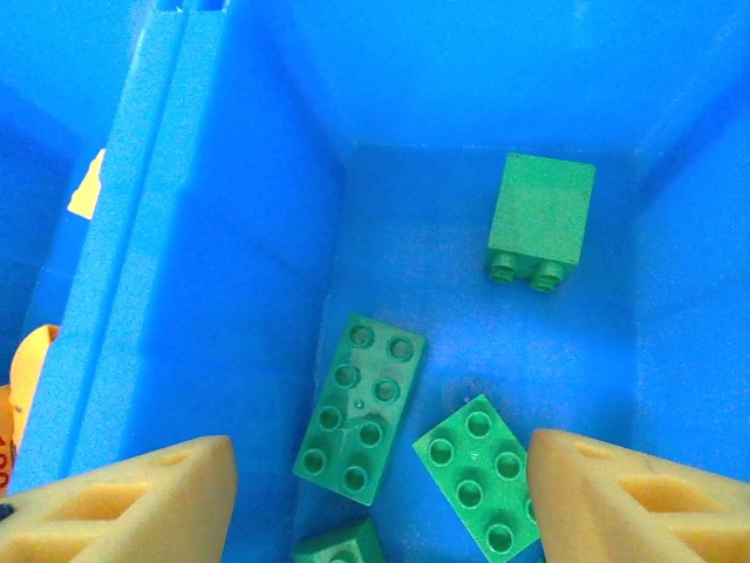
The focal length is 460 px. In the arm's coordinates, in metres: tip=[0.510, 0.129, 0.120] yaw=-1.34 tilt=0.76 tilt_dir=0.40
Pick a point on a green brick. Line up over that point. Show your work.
Green brick: at (366, 392)
Going straight down, the gripper lands at: (415, 442)
Offset right in the image ≈ -0.017 m
Offset up in the image ≈ 0.017 m
Image right, in the arm's axes = (cos(yaw), sin(yaw)) = (cos(-1.34), sin(-1.34)) = (0.229, -0.973)
Image up, in the arm's axes = (-sin(yaw), cos(yaw)) = (0.973, 0.229)
Move = offset right * image right + offset up * image up = -0.017 * (0.229, -0.973) + 0.017 * (0.973, 0.229) = (0.013, 0.020) m
New position = tip + move = (0.510, 0.129) + (0.013, 0.020) = (0.523, 0.149) m
Distance to move = sqrt(0.013^2 + 0.020^2) = 0.024 m
Lined up to begin with (within 0.02 m)? 0.024 >= 0.02, so no
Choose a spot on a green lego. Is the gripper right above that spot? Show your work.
Green lego: at (537, 231)
Going straight down, the gripper lands at: (415, 442)
Offset right in the image ≈ 0.047 m
Offset up in the image ≈ 0.070 m
Image right, in the arm's axes = (cos(yaw), sin(yaw)) = (cos(-1.34), sin(-1.34)) = (0.229, -0.973)
Image up, in the arm's axes = (-sin(yaw), cos(yaw)) = (0.973, 0.229)
Move = offset right * image right + offset up * image up = 0.047 * (0.229, -0.973) + 0.070 * (0.973, 0.229) = (0.079, -0.030) m
New position = tip + move = (0.510, 0.129) + (0.079, -0.030) = (0.589, 0.099) m
Distance to move = sqrt(0.079^2 + (-0.030)^2) = 0.085 m
Lined up (within 0.02 m)? 0.085 >= 0.02, so no
